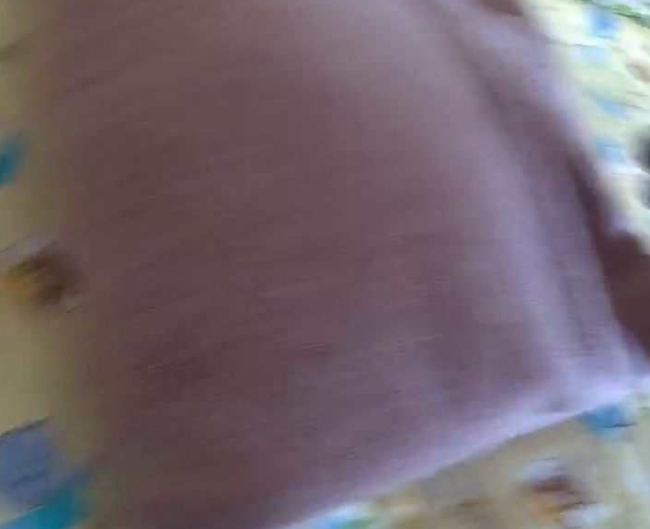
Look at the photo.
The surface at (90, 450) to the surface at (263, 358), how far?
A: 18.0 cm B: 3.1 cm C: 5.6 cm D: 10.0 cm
C
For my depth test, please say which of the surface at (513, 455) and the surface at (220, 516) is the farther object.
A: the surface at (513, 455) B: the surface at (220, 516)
A
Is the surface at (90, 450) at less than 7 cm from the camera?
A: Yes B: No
B
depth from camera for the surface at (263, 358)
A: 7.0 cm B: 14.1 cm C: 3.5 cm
B
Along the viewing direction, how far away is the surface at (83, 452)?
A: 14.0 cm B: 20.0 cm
A
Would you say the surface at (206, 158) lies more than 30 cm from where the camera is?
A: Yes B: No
B
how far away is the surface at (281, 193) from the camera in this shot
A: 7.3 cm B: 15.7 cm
B
